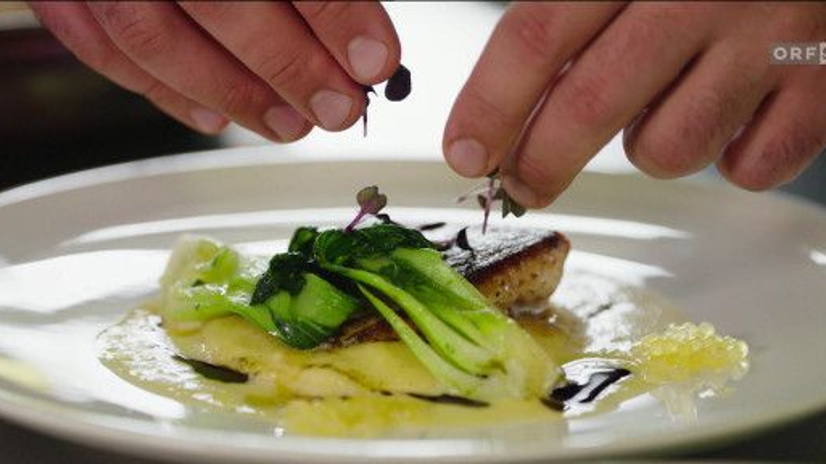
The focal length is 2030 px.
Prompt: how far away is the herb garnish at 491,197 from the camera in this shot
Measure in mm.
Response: 566 millimeters

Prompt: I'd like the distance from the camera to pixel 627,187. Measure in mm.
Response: 685 millimeters

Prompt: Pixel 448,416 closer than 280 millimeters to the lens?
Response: No

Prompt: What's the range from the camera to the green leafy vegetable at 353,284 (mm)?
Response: 564 millimeters

